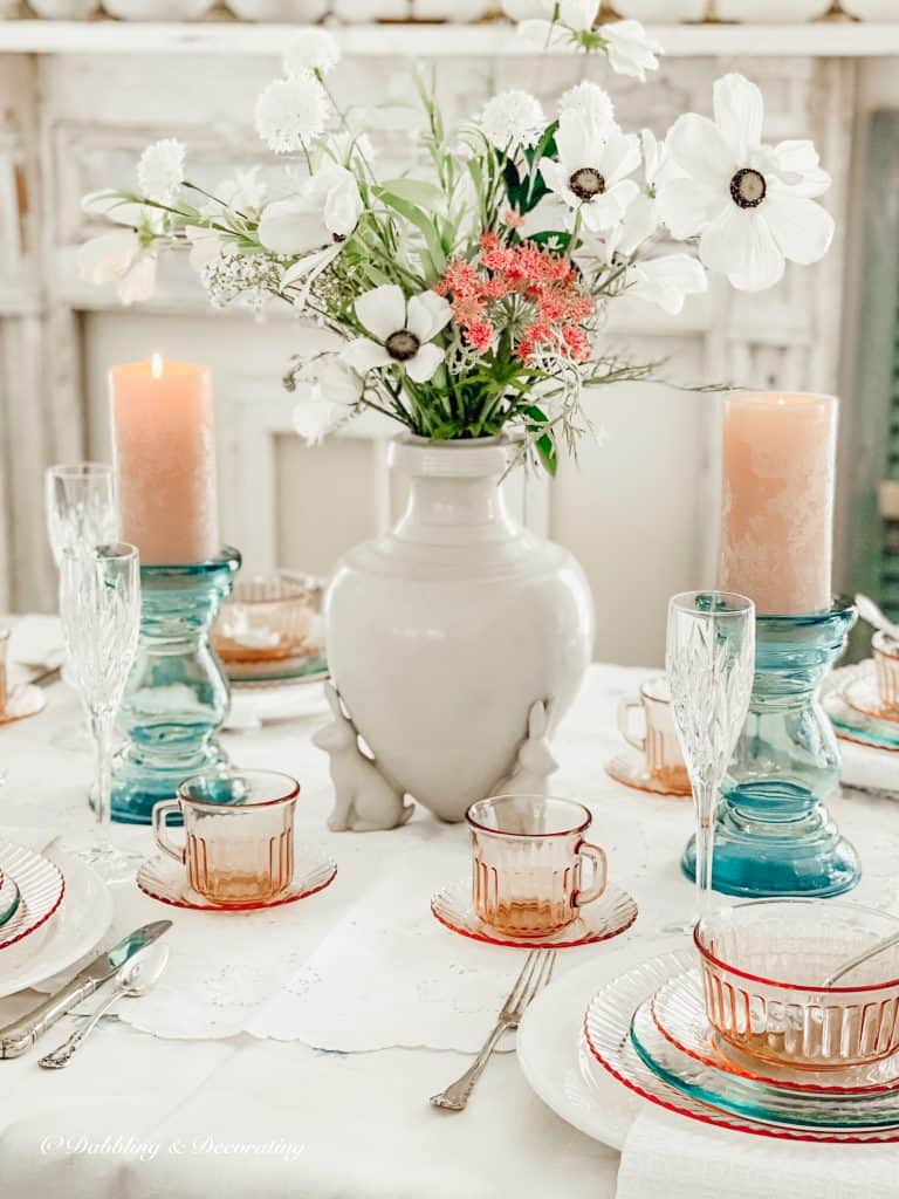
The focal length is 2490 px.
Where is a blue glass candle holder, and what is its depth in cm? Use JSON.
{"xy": [784, 769], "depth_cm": 175.1}
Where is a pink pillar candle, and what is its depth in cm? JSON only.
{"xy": [780, 501], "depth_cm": 174.4}
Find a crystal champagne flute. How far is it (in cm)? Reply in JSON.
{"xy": [101, 664], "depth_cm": 172.1}
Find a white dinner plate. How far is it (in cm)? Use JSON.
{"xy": [571, 1056], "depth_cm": 145.9}
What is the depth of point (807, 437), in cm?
173.4
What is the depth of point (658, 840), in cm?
181.1
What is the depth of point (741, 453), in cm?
174.7
